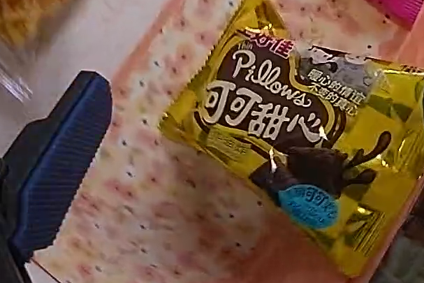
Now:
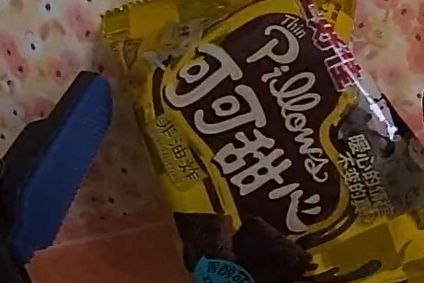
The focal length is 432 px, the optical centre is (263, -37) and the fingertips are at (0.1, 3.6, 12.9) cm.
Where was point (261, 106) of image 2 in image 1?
[254, 92]
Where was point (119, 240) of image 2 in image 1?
[259, 268]
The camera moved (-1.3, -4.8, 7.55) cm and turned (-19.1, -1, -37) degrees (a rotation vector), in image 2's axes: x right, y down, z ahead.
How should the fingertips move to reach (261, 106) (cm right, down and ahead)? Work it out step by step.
In image 1: (254, 92)
Lens distortion: small
Corrected for the turn = (254, 92) rotated by (19.1, 1, 37) degrees = (233, -74)
Shift in y = -74 - 106 = -180 px
Pixels from centre = -74 - (-37) = -37 px
Depth = (focal length * move down - pixels from centre * move ahead) / shift = (432 * (-4.8) - (-37) * 7.55) / (-180) = (-2073.6 - (-279.35)) / (-180) = -1794.25 / (-180) = 10.0 cm
Right of the camera = (x - centre x) * depth / focal length = (261 - 263) * 10.0 / 432 = 0.0 cm
Down from the camera = (y - centre y) * depth / focal length = (106 - (-37)) * 10.0 / 432 = 3.3 cm
From the fingertips = (right, down, depth) - fingertips = (0.0, 3.3, 10.0) - (0.1, 3.6, 12.9) = (-0.1, -0.3, -2.9) cm
Would the fingertips close on that exact spot? maybe
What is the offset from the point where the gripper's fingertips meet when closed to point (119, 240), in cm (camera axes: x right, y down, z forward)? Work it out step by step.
In image 1: (259, 268)
Lens distortion: large, but it mostly cancels out here
Corrected for the turn = (259, 268) rotated by (19.1, 1, 37) degrees = (151, 46)
Shift in y = 46 - 240 = -194 px
Pixels from centre = 46 - (-37) = 83 px
Depth = (focal length * move down - pixels from centre * move ahead) / shift = (432 * (-4.8) - 83 * 7.55) / (-194) = (-2073.6 - 626.65) / (-194) = -2700.25 / (-194) = 13.9 cm
Right of the camera ≈ -5.7 cm
Down from the camera ≈ 11.1 cm
From the fingertips = (right, down, depth) - fingertips = (-5.7, 11.1, 13.9) - (0.1, 3.6, 12.9) = (-5.8, 7.5, 1.0) cm
Would the fingertips close on that exact spot? no
